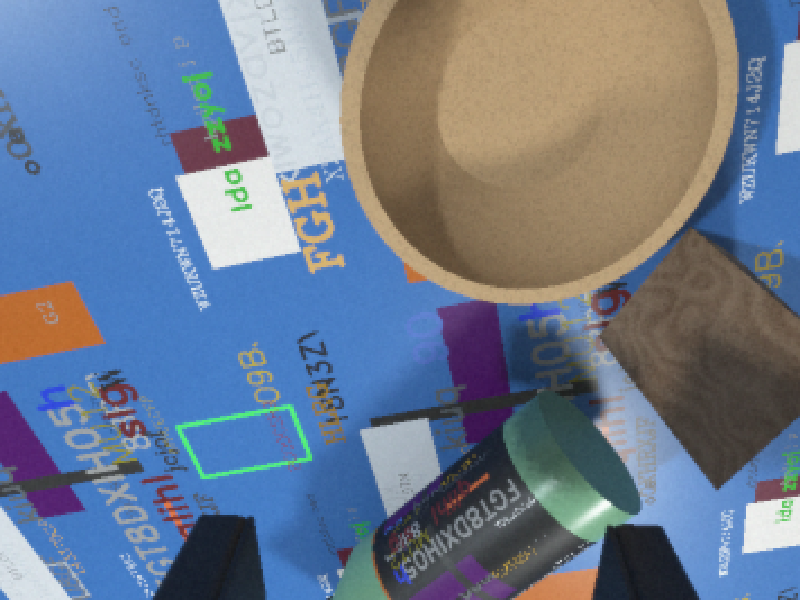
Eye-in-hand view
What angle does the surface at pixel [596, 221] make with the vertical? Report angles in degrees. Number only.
36
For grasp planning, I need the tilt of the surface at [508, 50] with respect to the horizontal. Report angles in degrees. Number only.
0
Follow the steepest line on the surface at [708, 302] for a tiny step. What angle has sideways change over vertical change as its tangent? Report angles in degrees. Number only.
17
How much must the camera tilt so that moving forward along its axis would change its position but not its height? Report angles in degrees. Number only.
64
